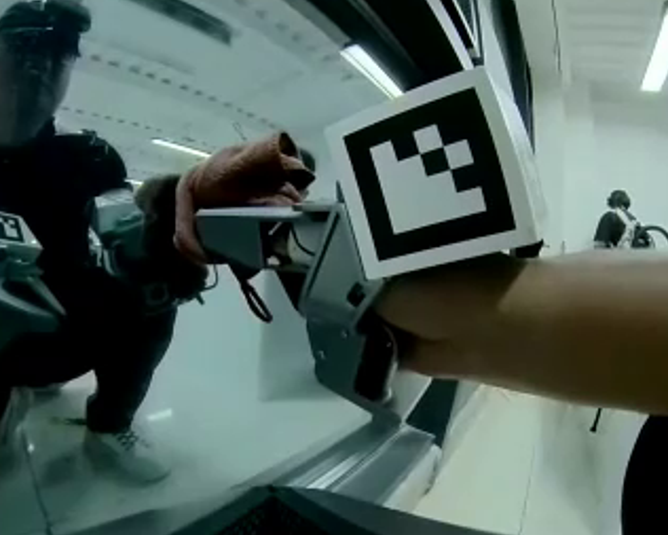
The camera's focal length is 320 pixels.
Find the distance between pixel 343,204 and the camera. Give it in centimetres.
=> Approximately 13.6cm.
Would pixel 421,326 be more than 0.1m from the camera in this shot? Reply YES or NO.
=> YES.
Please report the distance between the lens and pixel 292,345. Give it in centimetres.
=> Approximately 123.4cm.
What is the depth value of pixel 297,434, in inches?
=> Approximately 35.8in.
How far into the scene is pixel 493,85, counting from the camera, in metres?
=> Approximately 0.103m.
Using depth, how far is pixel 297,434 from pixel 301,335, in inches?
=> Approximately 17.5in.
